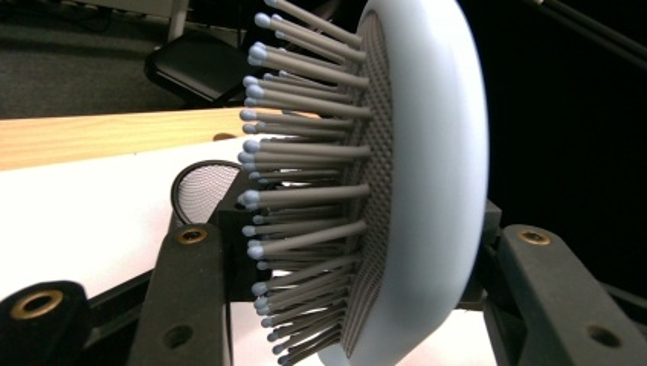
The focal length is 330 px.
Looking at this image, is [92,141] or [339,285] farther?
[92,141]

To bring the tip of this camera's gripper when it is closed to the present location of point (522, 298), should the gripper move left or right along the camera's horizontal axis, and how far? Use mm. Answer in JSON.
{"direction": "right", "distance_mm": 29}

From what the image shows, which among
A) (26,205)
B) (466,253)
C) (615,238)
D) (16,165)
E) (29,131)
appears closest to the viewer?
(466,253)

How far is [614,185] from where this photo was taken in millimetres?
854

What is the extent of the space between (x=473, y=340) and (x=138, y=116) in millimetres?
543

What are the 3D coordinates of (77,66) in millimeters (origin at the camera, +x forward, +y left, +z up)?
(1407, 1055, 502)

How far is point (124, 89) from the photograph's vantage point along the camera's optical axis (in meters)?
1.44

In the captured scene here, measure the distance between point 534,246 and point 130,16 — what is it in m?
2.37

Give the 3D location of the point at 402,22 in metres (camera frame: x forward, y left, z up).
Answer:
(0.062, -0.015, 0.030)

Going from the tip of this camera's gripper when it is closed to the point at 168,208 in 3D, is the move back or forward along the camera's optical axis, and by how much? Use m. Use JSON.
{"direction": "forward", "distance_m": 0.246}

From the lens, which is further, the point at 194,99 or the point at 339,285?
the point at 194,99

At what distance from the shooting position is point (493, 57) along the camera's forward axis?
0.97 m

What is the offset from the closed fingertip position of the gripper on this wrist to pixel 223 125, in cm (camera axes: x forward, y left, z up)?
(42.3, 17.1, 9.5)

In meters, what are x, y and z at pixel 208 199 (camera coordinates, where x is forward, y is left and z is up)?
(0.300, 0.104, -0.014)

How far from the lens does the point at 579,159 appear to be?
891 millimetres

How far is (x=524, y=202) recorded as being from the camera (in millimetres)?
997

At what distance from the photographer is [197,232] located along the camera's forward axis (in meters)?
0.08

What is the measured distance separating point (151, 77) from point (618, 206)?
52.02 inches

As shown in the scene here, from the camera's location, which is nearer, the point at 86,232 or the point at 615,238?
the point at 86,232

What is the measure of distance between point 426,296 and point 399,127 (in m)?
0.03

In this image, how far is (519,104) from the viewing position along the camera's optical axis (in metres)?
0.95

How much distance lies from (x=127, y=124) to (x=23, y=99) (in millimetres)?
1100

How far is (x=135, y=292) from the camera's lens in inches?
2.83

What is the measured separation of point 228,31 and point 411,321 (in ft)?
7.58

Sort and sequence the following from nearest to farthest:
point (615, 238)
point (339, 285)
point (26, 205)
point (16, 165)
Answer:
1. point (339, 285)
2. point (26, 205)
3. point (16, 165)
4. point (615, 238)

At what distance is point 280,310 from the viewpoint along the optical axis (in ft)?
0.28

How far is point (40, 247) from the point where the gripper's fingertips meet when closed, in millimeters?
301
